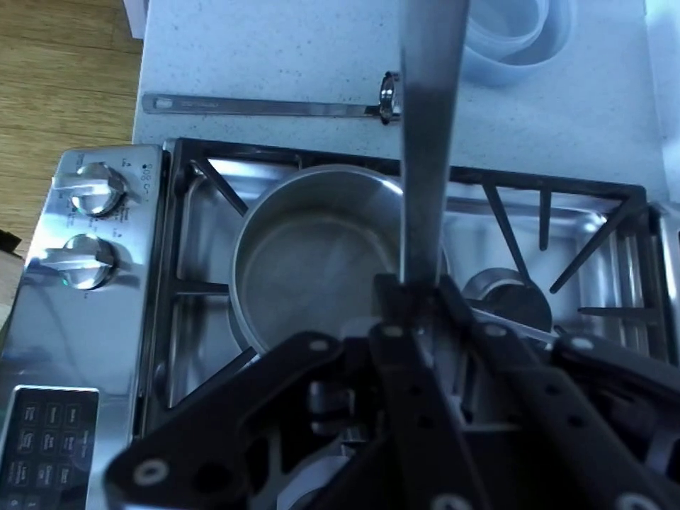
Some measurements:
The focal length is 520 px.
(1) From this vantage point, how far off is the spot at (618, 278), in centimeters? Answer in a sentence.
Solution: The spot at (618, 278) appears at a camera distance of 58.3 centimeters.
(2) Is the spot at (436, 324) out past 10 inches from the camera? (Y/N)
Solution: N
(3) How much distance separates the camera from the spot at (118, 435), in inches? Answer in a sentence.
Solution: The z-distance from the camera to the spot at (118, 435) is 17.3 inches.
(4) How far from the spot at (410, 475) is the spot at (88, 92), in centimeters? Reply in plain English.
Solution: Straight-line distance, the spot at (88, 92) to the spot at (410, 475): 159.9 centimeters.
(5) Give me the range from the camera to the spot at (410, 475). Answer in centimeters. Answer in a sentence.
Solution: From where the picture was taken, the spot at (410, 475) is about 7.5 centimeters away.
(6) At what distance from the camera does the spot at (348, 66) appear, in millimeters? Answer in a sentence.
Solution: The distance between the lens and the spot at (348, 66) is 593 millimeters.
